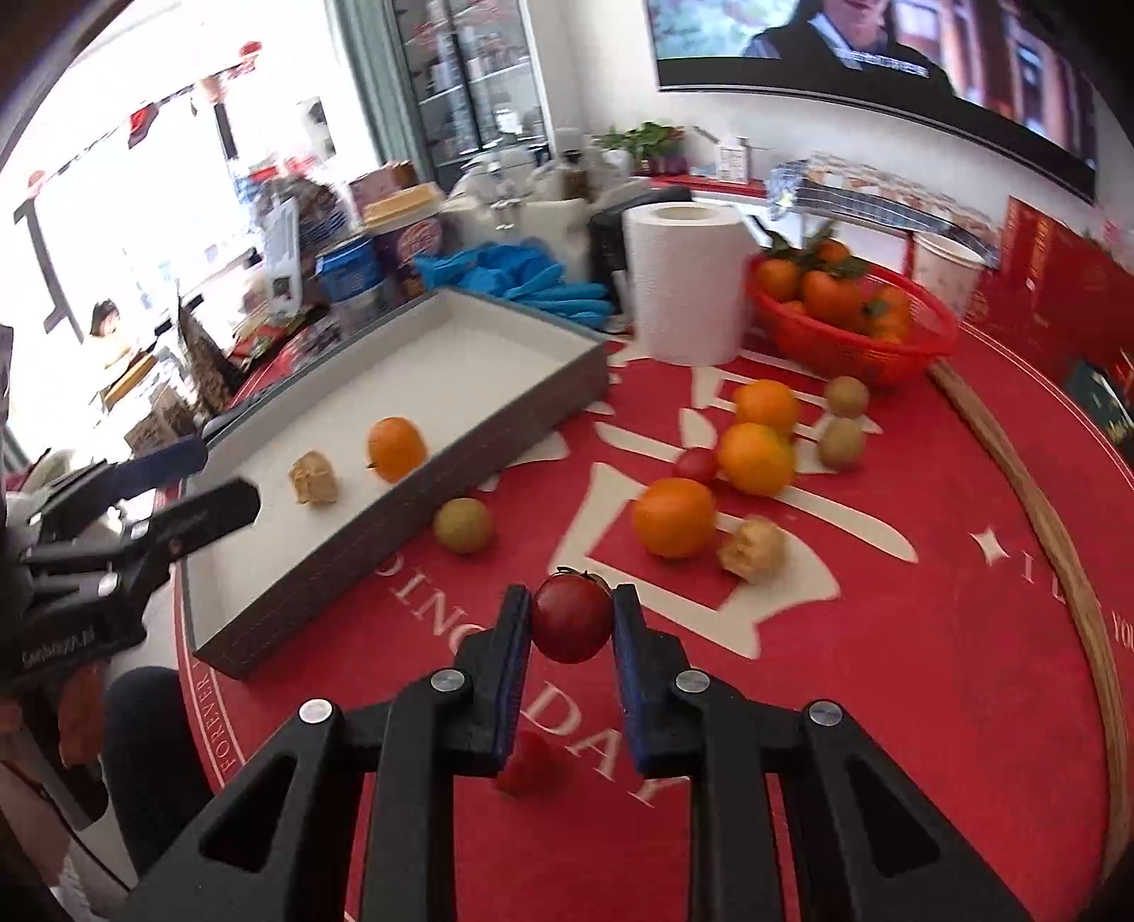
Input: Please determine how far apart the small red tomato near 573,618 and the red basket near 915,353 are.
Output: 237 mm
Input: How wide does the green fruit near 463,525 measure?
Output: 28 mm
Input: The red basket or the red fruit near 524,762: which one is nearer the camera?
Output: the red fruit
Input: Camera-wise, the small red tomato or the husked fruit near 753,550, which is closer?
Output: the small red tomato
Input: How far off is the green fruit near 463,525 from whoever took this picture?
Output: 188 mm
Input: How far does the green fruit near 463,525 sit from the red fruit near 524,762?
Output: 104 mm
